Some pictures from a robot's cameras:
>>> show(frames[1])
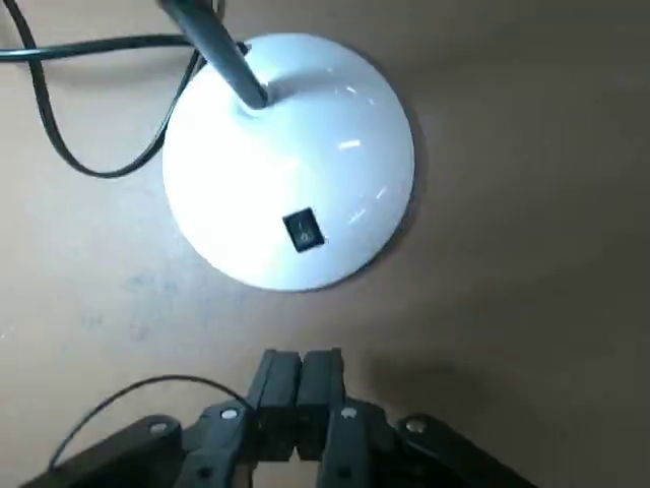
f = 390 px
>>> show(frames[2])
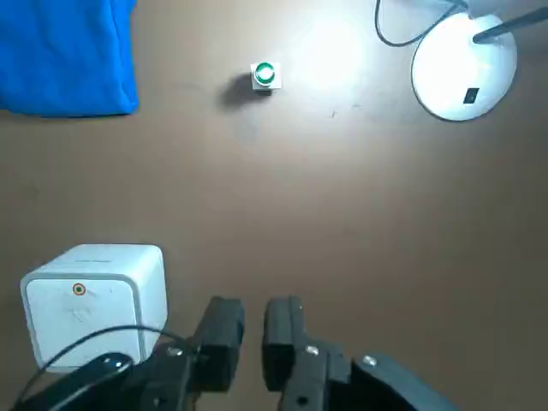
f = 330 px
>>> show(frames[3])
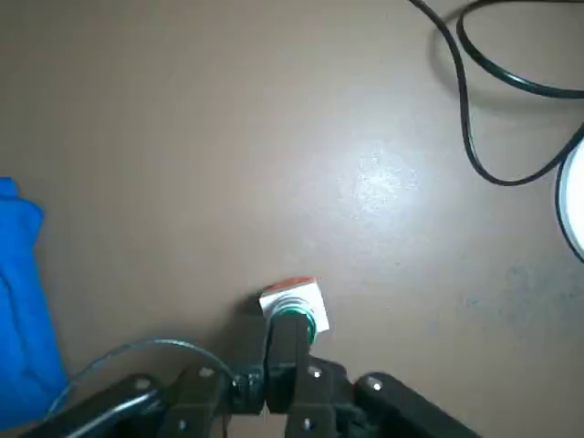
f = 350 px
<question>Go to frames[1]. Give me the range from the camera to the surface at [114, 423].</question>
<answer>24.4 cm</answer>
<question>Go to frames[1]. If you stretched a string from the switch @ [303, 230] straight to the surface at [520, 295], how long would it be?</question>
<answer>12.8 cm</answer>
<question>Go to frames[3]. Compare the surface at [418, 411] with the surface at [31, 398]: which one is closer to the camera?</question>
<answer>the surface at [418, 411]</answer>
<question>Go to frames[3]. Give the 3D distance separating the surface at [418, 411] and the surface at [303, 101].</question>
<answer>21.7 cm</answer>
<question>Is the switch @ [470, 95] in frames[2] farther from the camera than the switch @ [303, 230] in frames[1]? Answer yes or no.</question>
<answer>yes</answer>
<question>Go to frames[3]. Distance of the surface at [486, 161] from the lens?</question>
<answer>25.5 cm</answer>
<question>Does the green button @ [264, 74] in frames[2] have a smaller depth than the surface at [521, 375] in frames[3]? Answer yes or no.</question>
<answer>no</answer>
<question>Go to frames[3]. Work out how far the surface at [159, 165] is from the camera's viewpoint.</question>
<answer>25.8 cm</answer>
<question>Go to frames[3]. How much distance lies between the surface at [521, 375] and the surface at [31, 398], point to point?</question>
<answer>35.3 cm</answer>
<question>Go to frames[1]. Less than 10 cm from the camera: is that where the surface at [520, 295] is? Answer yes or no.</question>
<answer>no</answer>
